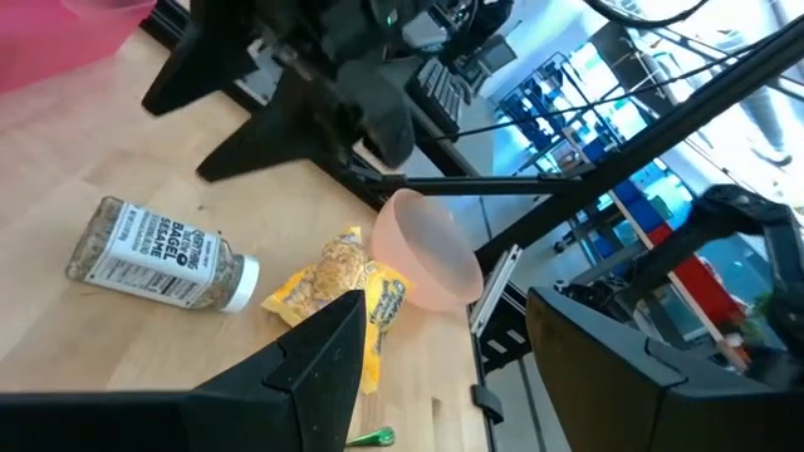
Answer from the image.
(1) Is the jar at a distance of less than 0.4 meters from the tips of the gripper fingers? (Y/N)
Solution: Y
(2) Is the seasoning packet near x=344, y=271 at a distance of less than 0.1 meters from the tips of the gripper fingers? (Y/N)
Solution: N
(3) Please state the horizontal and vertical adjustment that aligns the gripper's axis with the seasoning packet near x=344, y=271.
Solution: 0.067 meters left; 0.108 meters down
